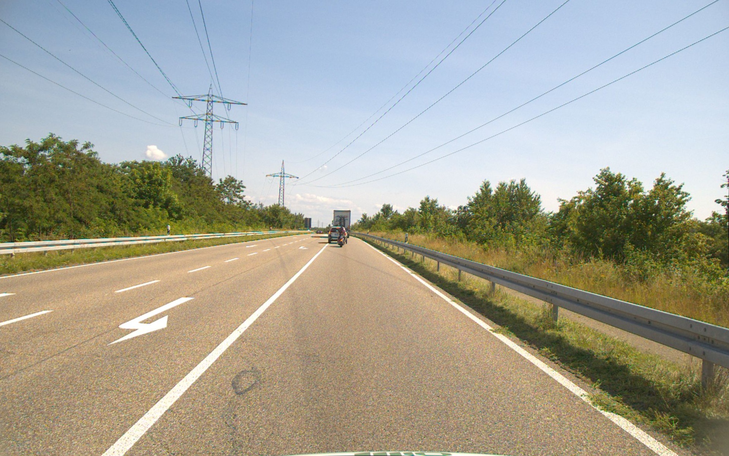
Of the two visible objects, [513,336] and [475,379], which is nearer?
[475,379]

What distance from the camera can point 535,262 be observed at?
21940 mm

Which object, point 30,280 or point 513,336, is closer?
point 513,336

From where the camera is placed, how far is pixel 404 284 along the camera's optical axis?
55.3ft

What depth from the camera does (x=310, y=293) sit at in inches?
558

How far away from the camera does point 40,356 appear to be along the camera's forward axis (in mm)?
6876

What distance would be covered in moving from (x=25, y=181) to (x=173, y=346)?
29519mm

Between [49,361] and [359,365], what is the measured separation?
335 centimetres

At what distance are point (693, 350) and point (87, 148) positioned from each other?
37.6 m

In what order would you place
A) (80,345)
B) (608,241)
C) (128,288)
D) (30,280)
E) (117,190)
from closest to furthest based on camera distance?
(80,345) → (128,288) → (30,280) → (608,241) → (117,190)

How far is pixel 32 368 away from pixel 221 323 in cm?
340

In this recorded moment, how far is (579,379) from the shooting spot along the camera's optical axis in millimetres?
6419

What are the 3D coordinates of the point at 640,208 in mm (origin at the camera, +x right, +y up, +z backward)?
(9807, 541, -22232)

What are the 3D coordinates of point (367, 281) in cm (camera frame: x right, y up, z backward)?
(-8, -156, -1767)

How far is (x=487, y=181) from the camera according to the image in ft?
233

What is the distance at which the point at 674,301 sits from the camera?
12361mm

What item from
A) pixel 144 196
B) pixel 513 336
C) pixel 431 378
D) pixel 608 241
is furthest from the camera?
pixel 144 196

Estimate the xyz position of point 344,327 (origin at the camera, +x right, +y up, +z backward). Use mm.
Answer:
(-397, -1505, -9389)

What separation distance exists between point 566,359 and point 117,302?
8.31m

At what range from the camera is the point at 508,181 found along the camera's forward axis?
74.3m

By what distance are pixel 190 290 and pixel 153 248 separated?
54.5 ft

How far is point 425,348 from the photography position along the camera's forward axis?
7.76 meters

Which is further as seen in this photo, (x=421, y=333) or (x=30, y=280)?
(x=30, y=280)
